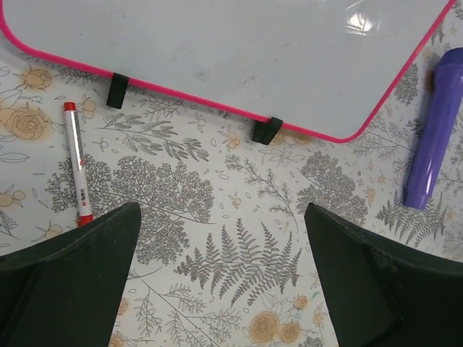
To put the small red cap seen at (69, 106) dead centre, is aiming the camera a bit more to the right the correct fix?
no
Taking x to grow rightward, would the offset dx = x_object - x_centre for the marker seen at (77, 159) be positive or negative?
negative
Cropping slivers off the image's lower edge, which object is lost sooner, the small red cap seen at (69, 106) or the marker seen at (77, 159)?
the marker
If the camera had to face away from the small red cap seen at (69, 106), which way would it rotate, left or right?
right
